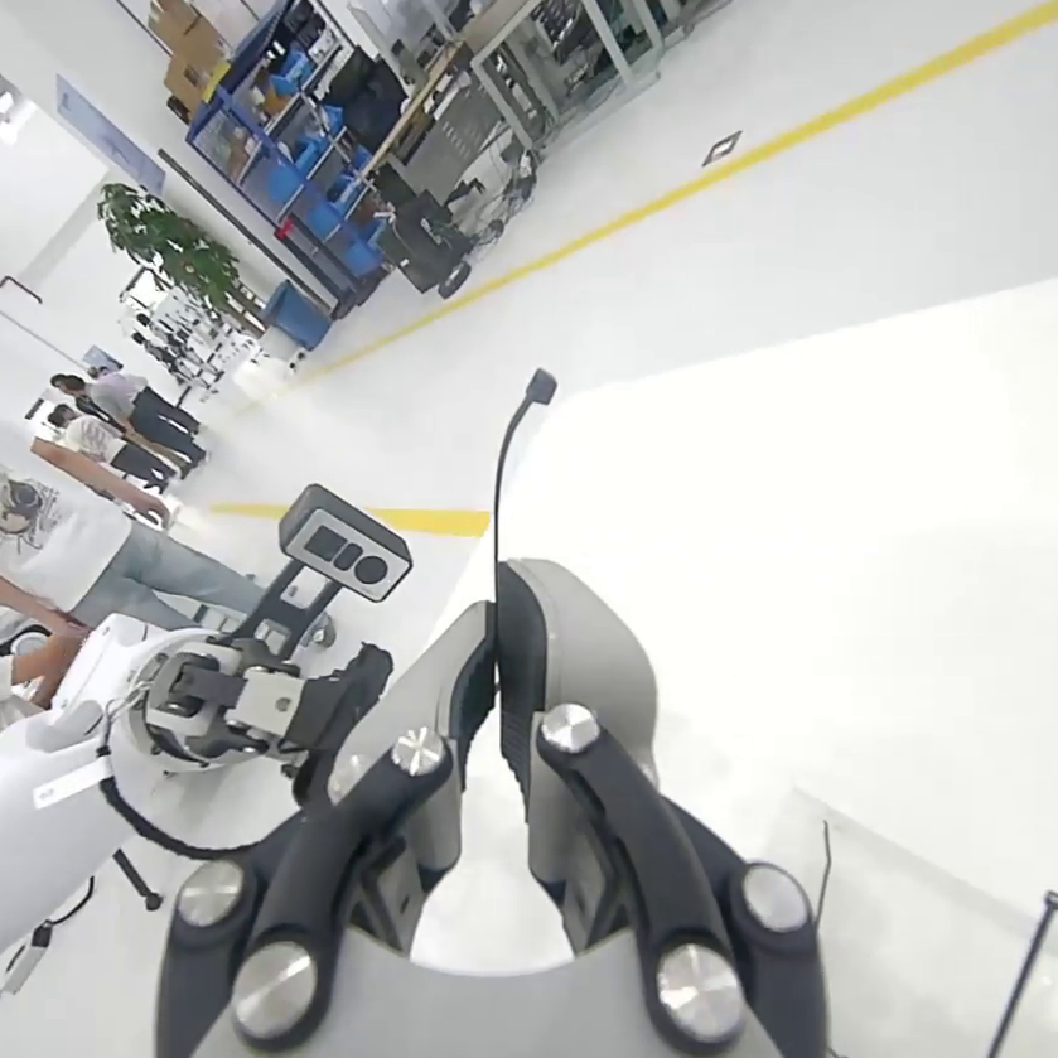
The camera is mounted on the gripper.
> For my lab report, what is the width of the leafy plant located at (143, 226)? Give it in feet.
1.8 ft
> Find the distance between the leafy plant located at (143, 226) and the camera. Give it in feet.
15.2 ft
